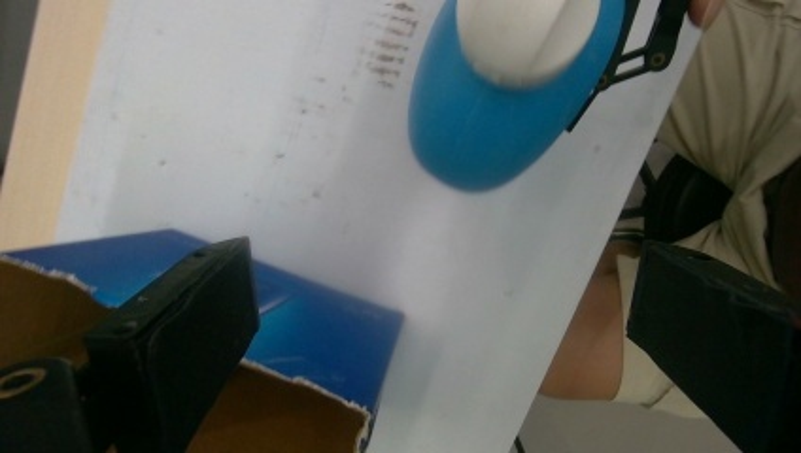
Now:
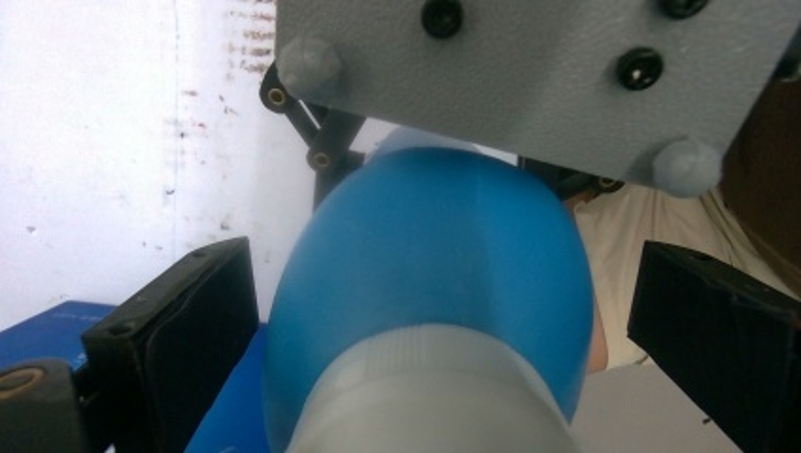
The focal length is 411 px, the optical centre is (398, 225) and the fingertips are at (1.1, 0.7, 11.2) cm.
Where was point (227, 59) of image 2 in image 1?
[357, 58]
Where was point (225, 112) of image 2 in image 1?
[344, 100]
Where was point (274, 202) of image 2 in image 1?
[364, 183]
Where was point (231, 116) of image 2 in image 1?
[347, 104]
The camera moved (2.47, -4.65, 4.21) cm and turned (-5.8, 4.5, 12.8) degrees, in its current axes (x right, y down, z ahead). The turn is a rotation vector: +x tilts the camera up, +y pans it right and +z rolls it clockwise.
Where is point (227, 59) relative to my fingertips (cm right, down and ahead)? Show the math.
In image 1: (357, 58)
Lens distortion: small
Without the rotation = (357, 58) rotated by (5.8, -4.5, -12.8) degrees = (278, 23)
Shift in x = 278 - 227 = 51 px
Pixels from centre = 278 - 398 = -120 px
Depth = (focal length × move right - pixels from centre × move ahead) / shift = (411 × 2.47 - (-120) × 4.21) / 51 = (1015.17 - (-505.2)) / 51 = 1520.37 / 51 = 29.8 cm
Right of the camera ≈ -12.5 cm
Down from the camera ≈ -12.2 cm
From the fingertips = (right, down, depth) - fingertips = (-12.5, -12.2, 29.8) - (1.1, 0.7, 11.2) = (-13.6, -12.9, 18.6) cm
Is that point where the fingertips would close? no
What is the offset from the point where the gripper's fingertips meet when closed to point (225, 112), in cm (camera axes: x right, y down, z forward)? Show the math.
In image 1: (344, 100)
Lens distortion: small
Without the rotation = (344, 100) rotated by (5.8, -4.5, -12.8) degrees = (276, 71)
Shift in x = 276 - 225 = 51 px
Pixels from centre = 276 - 398 = -122 px
Depth = (focal length × move right - pixels from centre × move ahead) / shift = (411 × 2.47 - (-122) × 4.21) / 51 = (1015.17 - (-513.62)) / 51 = 1528.79 / 51 = 30.0 cm
Right of the camera ≈ -12.7 cm
Down from the camera ≈ -8.4 cm
From the fingertips = (right, down, depth) - fingertips = (-12.7, -8.4, 30.0) - (1.1, 0.7, 11.2) = (-13.8, -9.1, 18.8) cm
Is that point where the fingertips would close? no
